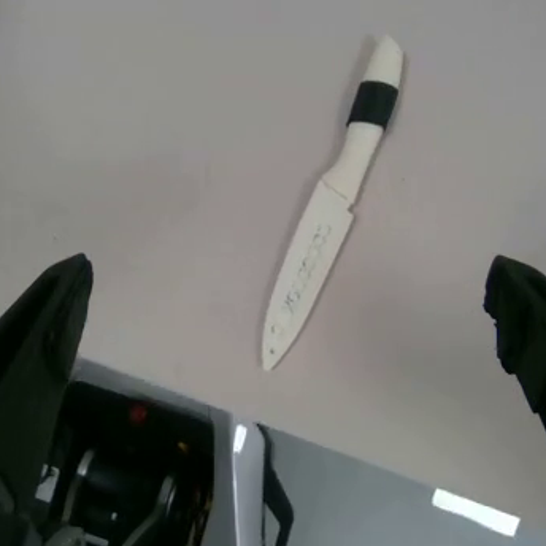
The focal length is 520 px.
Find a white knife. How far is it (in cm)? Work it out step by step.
Pixel: (327, 218)
Edge pixels: (262, 366), (401, 49)
Apparent span = √((401 - 262)² + (366 - 49)²) = 346 px
Physical span ≈ 20.0 cm
Depth = focal length · physical span / apparent span = 520 · 20.0 / 346 = 30.1 cm
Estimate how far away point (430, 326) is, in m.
0.298
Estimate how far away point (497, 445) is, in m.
0.293
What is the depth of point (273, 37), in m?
0.311
